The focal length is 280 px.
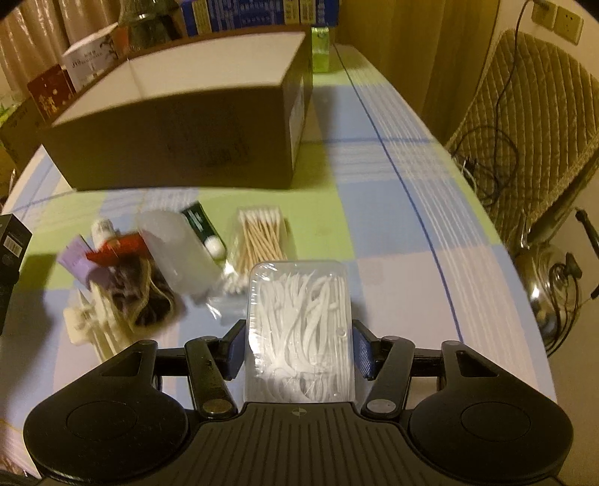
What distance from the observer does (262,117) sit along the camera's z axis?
0.21 metres

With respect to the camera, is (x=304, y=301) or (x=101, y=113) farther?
(x=101, y=113)

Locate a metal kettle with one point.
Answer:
(546,288)

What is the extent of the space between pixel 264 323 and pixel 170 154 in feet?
0.72

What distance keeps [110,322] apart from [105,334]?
1.2 cm

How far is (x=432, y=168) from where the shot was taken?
0.991 feet

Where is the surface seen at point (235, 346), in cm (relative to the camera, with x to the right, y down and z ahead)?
(-2.5, 3.5, 10.7)

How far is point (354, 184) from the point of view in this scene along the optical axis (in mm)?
288

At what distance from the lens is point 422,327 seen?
0.20 m

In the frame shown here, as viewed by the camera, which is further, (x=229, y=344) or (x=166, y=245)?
(x=166, y=245)

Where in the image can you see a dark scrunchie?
[146,299]

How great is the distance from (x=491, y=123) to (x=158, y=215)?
2.764ft

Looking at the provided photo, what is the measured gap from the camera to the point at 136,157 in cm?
25.8

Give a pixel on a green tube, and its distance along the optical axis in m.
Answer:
(204, 228), 0.249 m

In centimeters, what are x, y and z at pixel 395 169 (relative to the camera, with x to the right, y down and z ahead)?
(11.3, -10.4, 30.1)

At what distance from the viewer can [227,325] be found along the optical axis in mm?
211

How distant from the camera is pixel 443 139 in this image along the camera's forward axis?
84.1 centimetres

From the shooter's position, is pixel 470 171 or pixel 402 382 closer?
pixel 402 382

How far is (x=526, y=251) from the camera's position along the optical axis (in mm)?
457

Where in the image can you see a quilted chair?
[531, 123]

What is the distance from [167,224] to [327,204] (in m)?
0.15
